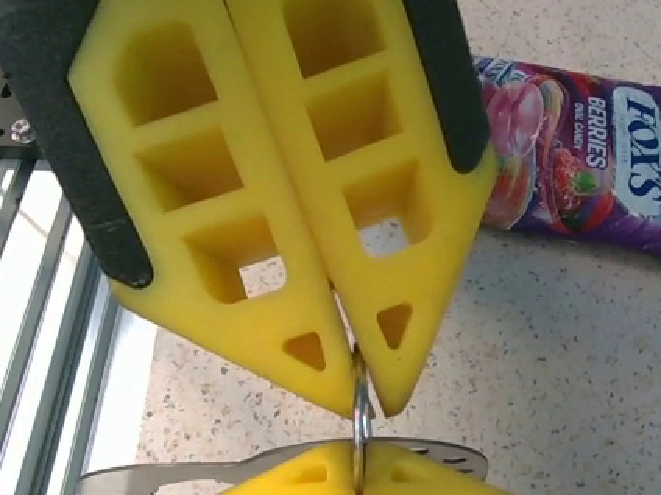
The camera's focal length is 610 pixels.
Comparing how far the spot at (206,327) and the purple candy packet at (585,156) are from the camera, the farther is the purple candy packet at (585,156).
